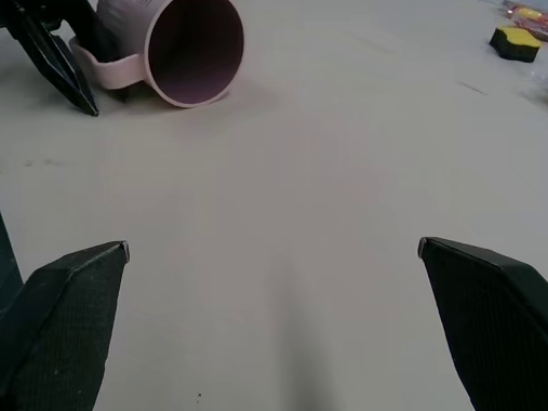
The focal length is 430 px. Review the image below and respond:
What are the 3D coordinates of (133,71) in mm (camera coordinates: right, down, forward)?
(-98, -93, 296)

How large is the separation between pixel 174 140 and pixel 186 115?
0.113 ft

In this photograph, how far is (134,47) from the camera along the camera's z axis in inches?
11.48

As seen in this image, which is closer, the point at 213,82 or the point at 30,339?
the point at 30,339

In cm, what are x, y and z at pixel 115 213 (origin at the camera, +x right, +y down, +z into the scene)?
(-8.7, 0.4, 23.1)

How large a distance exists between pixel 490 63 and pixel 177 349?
0.463m

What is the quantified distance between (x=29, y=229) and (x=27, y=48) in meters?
0.145

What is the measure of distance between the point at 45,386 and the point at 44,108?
0.301 meters

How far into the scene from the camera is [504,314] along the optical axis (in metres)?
0.071

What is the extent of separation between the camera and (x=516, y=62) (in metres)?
0.483

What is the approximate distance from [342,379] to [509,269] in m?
0.106

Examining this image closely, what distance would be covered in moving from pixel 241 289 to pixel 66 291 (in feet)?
0.430

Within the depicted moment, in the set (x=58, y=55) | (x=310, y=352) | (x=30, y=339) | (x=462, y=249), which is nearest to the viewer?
(x=30, y=339)

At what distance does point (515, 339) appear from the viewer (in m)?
0.068

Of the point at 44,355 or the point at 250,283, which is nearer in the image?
the point at 44,355

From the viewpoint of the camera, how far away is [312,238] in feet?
0.742

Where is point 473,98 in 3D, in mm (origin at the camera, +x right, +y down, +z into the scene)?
(181, -96, 394)

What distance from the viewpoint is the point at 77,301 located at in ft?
0.237

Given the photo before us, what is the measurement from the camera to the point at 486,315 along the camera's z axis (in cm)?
7.6

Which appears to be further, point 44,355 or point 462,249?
point 462,249

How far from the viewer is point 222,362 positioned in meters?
0.165

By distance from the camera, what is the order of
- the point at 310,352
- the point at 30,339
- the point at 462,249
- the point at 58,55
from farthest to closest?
1. the point at 58,55
2. the point at 310,352
3. the point at 462,249
4. the point at 30,339

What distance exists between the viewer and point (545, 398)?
62 mm
